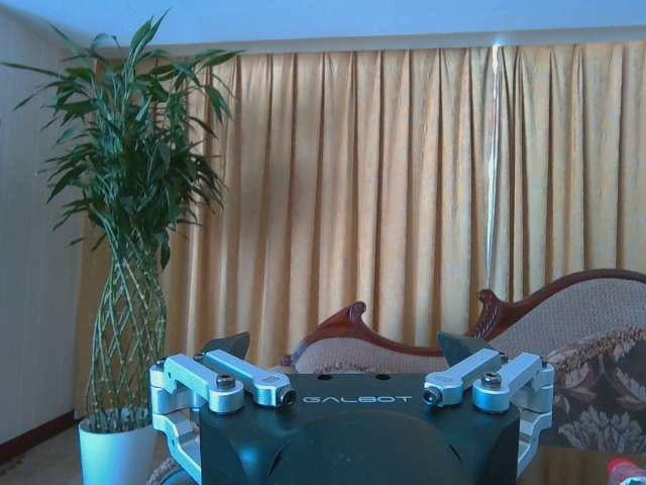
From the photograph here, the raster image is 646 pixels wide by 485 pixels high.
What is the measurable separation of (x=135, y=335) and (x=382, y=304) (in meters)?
1.300

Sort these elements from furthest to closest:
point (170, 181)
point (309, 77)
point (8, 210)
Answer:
point (309, 77) > point (8, 210) > point (170, 181)

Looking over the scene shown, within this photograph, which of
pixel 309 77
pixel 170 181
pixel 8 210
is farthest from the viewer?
pixel 309 77

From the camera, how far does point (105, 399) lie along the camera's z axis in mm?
1746

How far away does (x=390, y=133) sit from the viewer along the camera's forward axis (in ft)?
7.709

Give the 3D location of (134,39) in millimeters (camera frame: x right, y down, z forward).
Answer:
(-795, -870, 1650)

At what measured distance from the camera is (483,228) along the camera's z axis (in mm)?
2250

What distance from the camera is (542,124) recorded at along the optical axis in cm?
227.0

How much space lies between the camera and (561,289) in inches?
67.01

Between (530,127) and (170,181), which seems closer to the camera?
(170,181)

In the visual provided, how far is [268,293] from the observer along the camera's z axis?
7.962 feet

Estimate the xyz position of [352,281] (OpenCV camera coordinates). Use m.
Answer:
(0.166, 0.198, 2.360)

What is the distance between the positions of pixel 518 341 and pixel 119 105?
6.585ft

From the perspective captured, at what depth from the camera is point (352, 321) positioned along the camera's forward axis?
1799 mm

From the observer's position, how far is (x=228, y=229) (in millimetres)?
2457

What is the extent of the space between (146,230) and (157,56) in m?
0.774

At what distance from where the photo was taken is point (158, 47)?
235.3cm

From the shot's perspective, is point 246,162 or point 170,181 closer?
point 170,181

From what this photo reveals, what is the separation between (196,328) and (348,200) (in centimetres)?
121.2

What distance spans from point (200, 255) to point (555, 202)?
2.120 metres

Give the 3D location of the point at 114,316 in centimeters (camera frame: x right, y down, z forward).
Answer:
(-90.4, 29.6, 170.2)

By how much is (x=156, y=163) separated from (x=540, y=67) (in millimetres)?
2172

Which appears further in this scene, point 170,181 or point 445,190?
point 445,190
